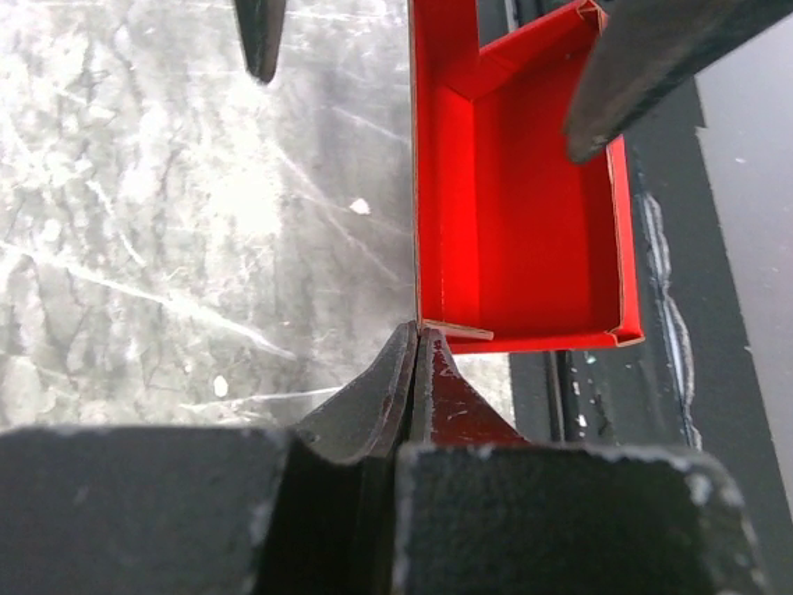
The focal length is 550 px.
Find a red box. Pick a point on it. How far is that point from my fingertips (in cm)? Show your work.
Where the fingertips would meet: at (422, 341), depth ≈ 14.9 cm
Red box: at (524, 244), depth ≈ 22.9 cm
Forward = object depth - fingertip depth = 22.9 - 14.9 = 8.0 cm
Right of the fingertips ≈ 4.0 cm
Down from the fingertips ≈ -3.1 cm
Distance = √(forward² + right² + down²) = √(8.0² + 4.0² + (-3.1)²) = 9.5 cm
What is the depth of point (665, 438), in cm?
28.2
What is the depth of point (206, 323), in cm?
23.7
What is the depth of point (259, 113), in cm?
27.5
